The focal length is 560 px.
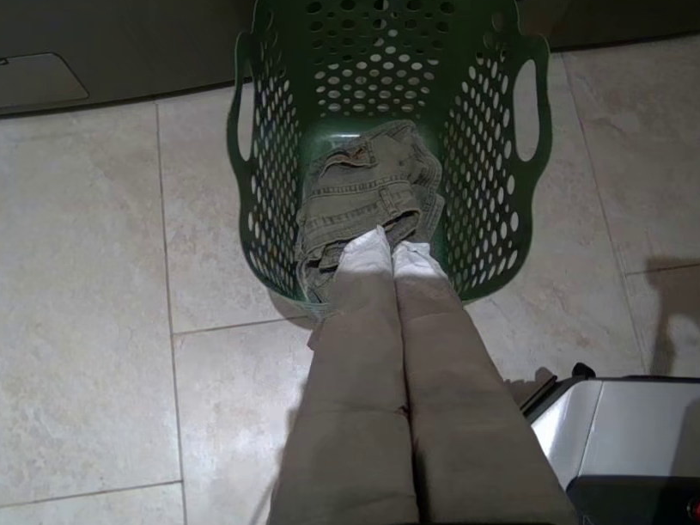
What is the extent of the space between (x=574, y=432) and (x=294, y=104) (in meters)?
0.559

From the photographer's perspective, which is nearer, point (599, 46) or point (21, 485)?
point (21, 485)

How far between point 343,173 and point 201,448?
0.439m

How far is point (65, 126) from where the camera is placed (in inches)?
35.63

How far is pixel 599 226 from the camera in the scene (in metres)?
0.885

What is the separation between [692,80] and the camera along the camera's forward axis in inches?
37.75

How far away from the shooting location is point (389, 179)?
0.783m

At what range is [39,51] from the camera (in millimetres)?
757

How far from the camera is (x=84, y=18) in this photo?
2.341 ft

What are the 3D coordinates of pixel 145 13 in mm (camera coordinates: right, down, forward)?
(-267, -324, 726)

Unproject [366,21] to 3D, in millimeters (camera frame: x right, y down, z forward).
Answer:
(19, -303, 711)

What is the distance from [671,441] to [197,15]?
29.89 inches

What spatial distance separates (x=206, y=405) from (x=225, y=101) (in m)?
0.490

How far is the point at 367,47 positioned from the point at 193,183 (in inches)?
13.43

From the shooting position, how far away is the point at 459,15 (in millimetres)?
689

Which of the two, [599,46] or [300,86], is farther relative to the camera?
[599,46]

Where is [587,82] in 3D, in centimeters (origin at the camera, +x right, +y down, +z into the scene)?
(39.6, -30.1, 95.3)

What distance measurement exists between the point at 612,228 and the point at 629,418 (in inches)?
16.18

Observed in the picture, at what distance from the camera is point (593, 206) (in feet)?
2.931

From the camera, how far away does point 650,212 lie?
2.929 feet
